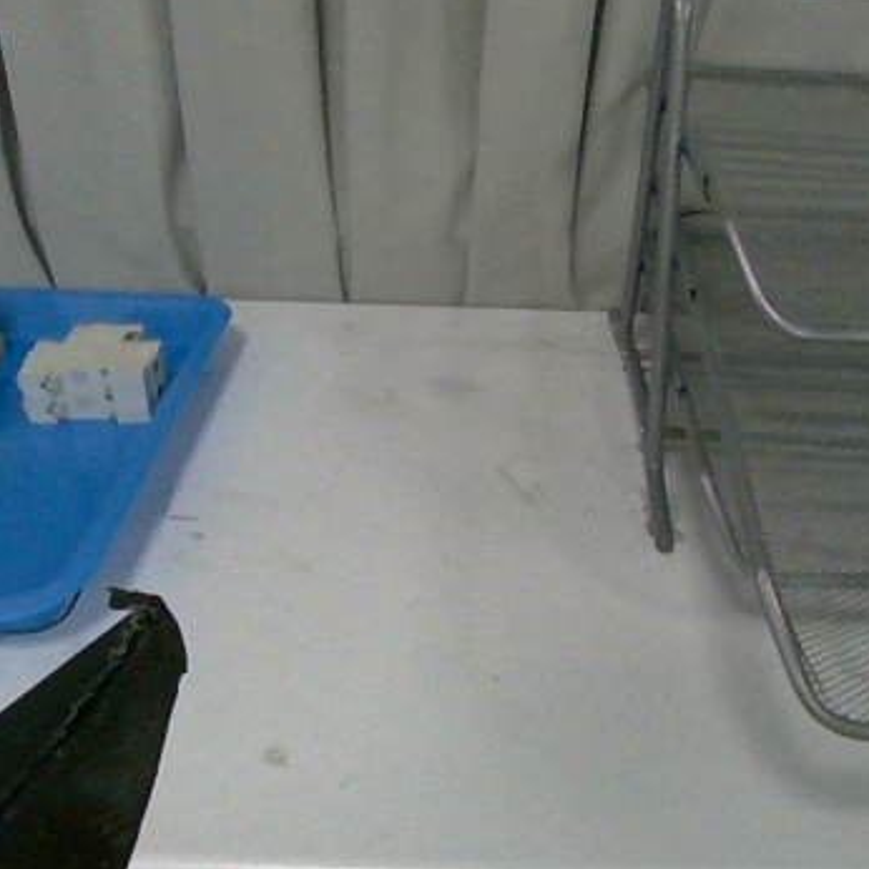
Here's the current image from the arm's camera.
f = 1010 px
- The white component located at (x=104, y=372): how wide in m? No need to be exact. Format: JSON
- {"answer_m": 0.09}
- Depth to the white component located at (x=104, y=372), please. (Unit: m) No need to be exact. Format: JSON
- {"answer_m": 0.61}
